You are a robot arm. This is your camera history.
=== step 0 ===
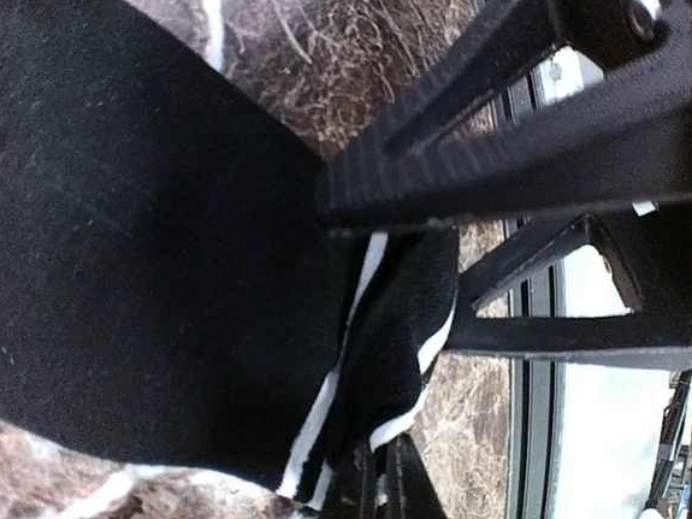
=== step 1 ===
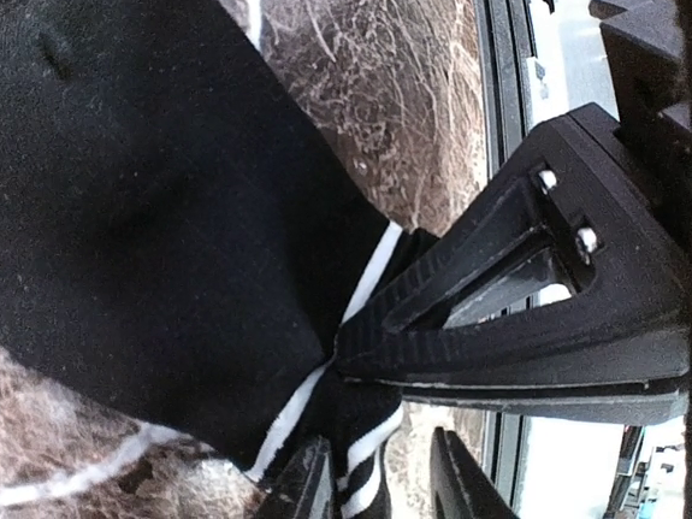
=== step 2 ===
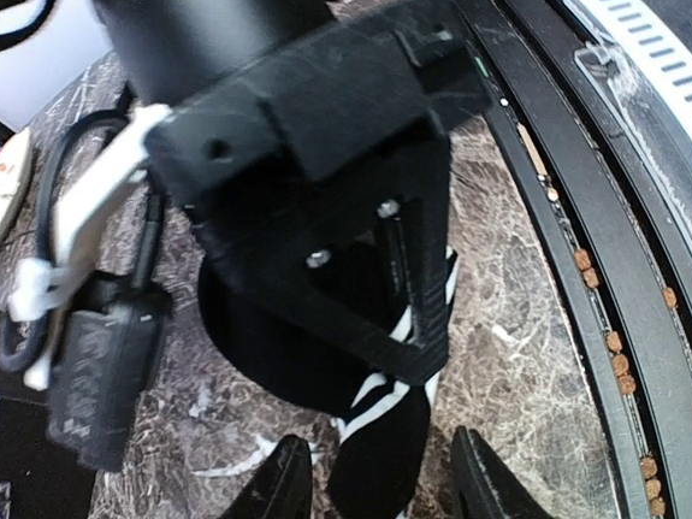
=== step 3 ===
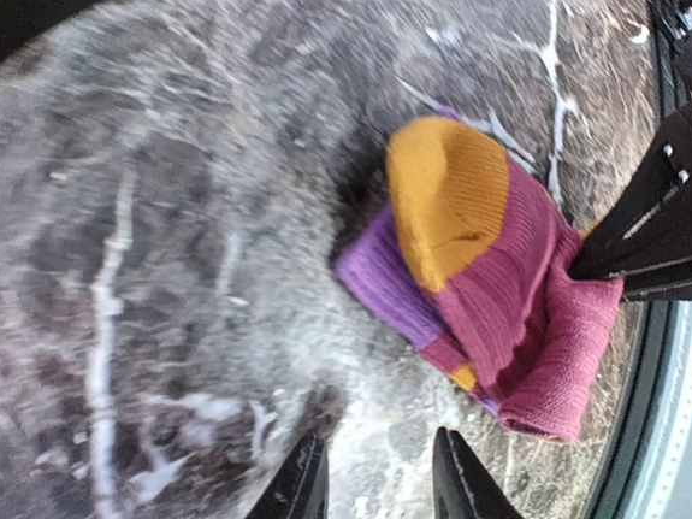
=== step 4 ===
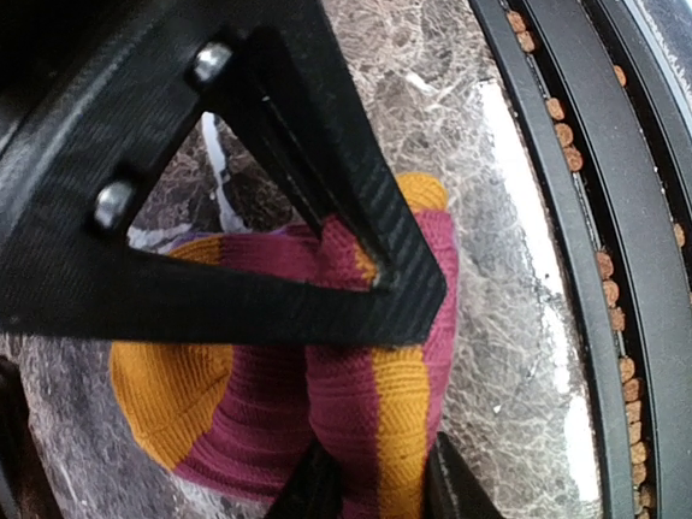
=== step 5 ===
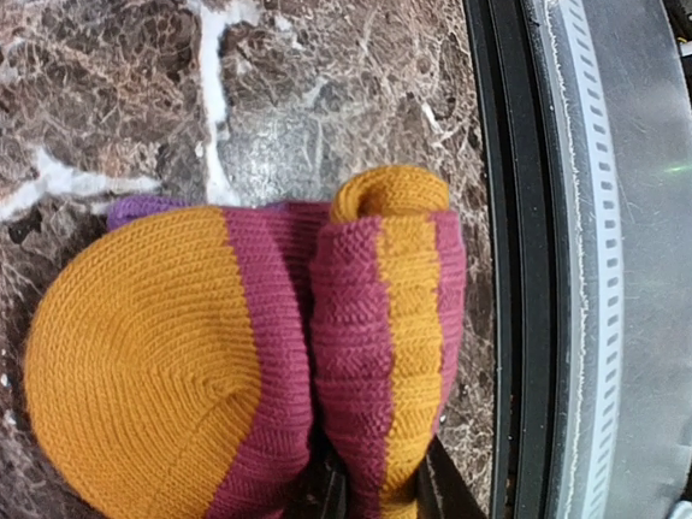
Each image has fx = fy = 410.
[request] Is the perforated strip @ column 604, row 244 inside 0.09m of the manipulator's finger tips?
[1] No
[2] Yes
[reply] 1
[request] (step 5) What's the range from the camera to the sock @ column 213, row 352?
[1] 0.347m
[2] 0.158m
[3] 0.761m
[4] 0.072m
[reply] 4
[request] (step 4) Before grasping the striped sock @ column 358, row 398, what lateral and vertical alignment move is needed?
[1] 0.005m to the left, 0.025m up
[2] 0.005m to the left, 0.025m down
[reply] 1
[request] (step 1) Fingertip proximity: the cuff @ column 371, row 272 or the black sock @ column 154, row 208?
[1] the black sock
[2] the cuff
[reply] 2
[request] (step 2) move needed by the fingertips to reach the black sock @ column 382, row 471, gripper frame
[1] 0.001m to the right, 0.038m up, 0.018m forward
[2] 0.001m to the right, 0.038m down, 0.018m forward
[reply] 2
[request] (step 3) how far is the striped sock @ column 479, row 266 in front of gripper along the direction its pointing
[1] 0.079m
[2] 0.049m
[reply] 2
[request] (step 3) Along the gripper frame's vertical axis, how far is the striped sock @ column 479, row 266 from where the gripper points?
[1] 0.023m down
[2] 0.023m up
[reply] 2
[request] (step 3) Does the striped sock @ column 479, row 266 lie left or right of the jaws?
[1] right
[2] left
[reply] 1
